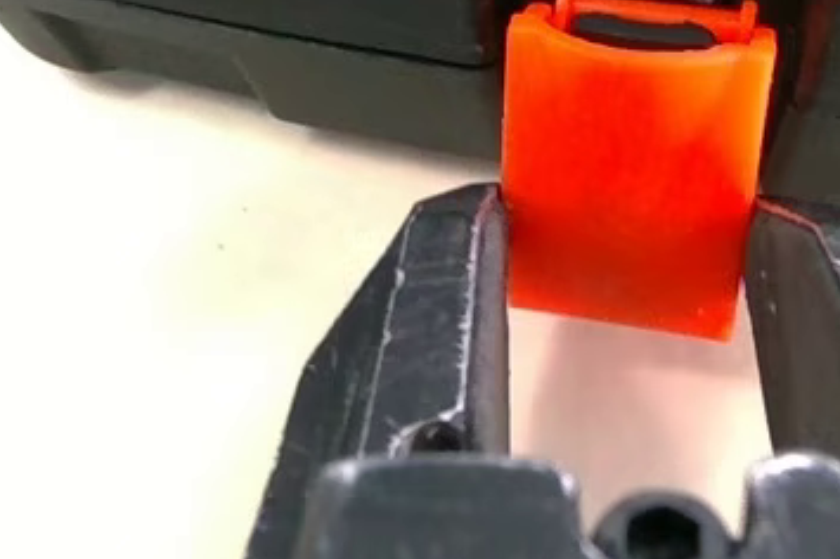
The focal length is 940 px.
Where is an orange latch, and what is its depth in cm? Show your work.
Position in the image: (635, 174)
Opposite edges: (602, 319), (648, 1)
Size in the image = sqrt((648 - 602)^2 + (319 - 1)^2) = 321 px
Actual size ≈ 3.7 cm
Distance = focal length * actual size / size in the image = 940 * 3.7 / 321 = 10.8 cm
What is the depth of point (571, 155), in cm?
10.1
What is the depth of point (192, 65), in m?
0.145
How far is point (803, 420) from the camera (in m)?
0.088
